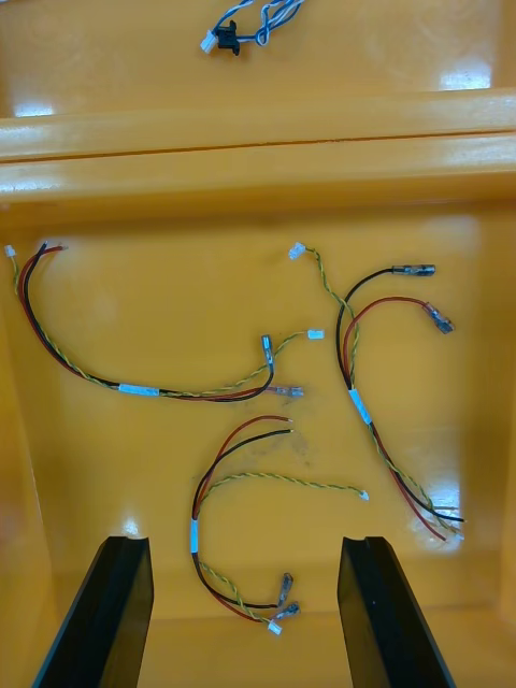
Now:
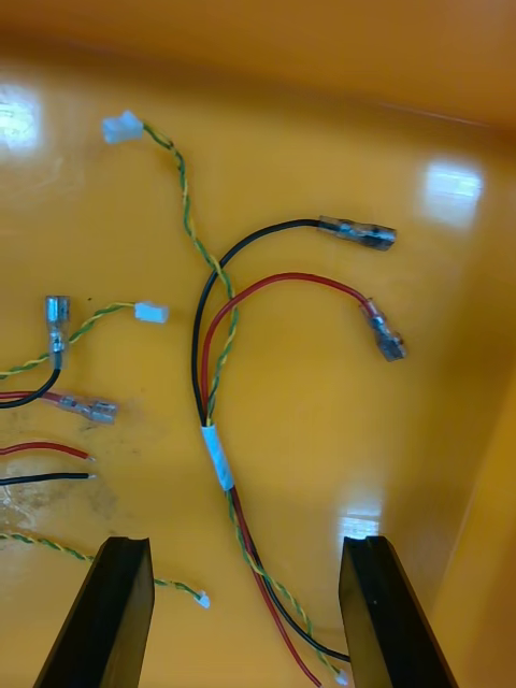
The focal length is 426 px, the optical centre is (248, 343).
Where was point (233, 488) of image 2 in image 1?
[371, 422]
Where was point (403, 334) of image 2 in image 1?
[450, 318]
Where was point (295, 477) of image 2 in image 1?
[404, 410]
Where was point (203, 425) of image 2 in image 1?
[350, 389]
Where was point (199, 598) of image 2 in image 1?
[362, 494]
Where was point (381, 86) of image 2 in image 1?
[413, 200]
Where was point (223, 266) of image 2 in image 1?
[347, 302]
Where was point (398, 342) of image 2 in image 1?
[448, 322]
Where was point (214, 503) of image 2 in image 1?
[361, 434]
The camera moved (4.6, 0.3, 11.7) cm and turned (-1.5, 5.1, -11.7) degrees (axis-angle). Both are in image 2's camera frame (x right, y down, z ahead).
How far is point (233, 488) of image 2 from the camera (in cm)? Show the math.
In image 1: (371, 422)
Lens distortion: small
With the camera's turn undone = (371, 422) rotated by (1.5, -5.1, 11.7) degrees = (314, 428)
Parallax in x = 314 - 233 = 81 px
Pixels from centre = 314 - 248 = 66 px
Depth = (focal length · move right - pixels from centre · move ahead) / parallax = (426 · 4.6 - 66 · 11.7) / 81 = (1959.6 - 772.2) / 81 = 1187.4 / 81 = 14.7 cm
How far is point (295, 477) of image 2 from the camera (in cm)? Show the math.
In image 1: (404, 410)
Lens distortion: small
With the camera's turn undone = (404, 410) rotated by (1.5, -5.1, 11.7) degrees = (347, 423)
Parallax in y = 423 - 477 = -54 px
Pixels from centre = 423 - 343 = 80 px
Depth = (focal length · move down - pixels from centre · move ahead) / parallax = (426 · 0.3 - 80 · 11.7) / (-54) = (127.8 - 936) / (-54) = -808.2 / (-54) = 15.0 cm
